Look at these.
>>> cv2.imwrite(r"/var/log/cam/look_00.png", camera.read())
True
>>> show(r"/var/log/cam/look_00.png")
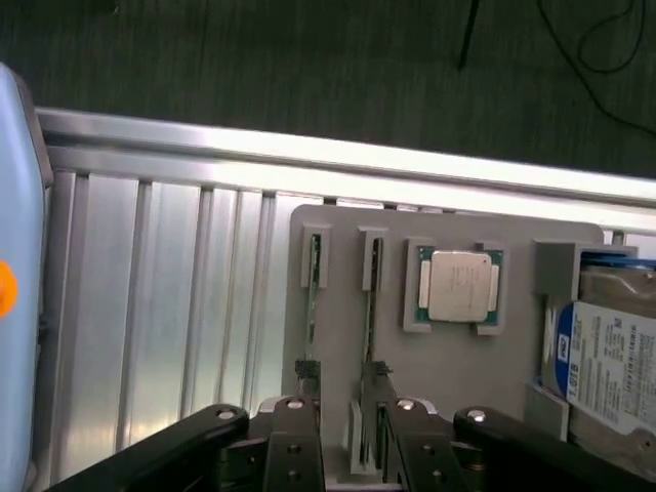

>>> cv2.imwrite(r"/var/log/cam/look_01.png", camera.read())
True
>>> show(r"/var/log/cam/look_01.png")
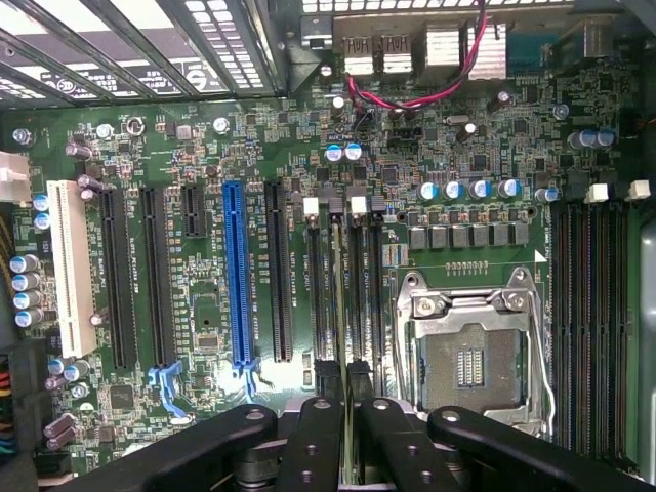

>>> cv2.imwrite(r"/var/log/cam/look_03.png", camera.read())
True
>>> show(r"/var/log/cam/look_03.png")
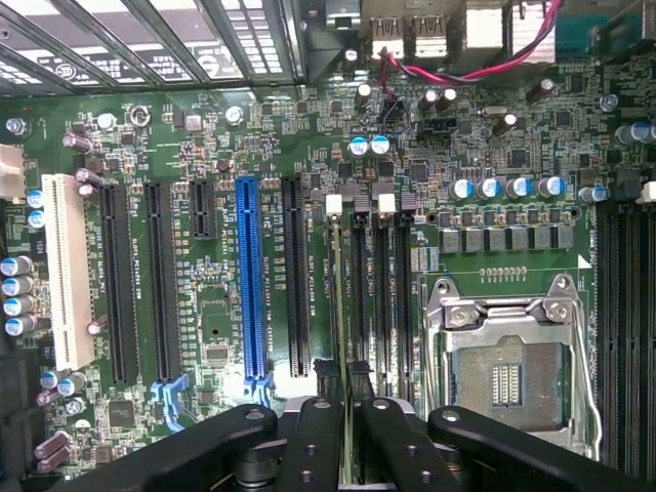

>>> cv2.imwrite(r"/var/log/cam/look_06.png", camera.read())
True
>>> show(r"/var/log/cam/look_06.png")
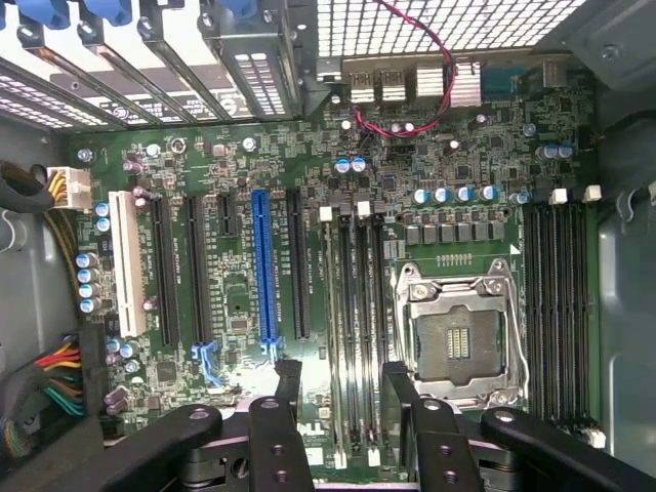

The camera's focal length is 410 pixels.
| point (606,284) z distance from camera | 24.7 cm. |
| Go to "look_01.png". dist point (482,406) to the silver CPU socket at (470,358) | 2.6 cm. |
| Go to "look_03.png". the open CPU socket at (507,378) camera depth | 18.6 cm. |
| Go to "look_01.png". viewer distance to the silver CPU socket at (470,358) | 20.6 cm. |
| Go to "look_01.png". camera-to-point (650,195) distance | 19.8 cm. |
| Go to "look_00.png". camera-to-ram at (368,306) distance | 25.0 cm. |
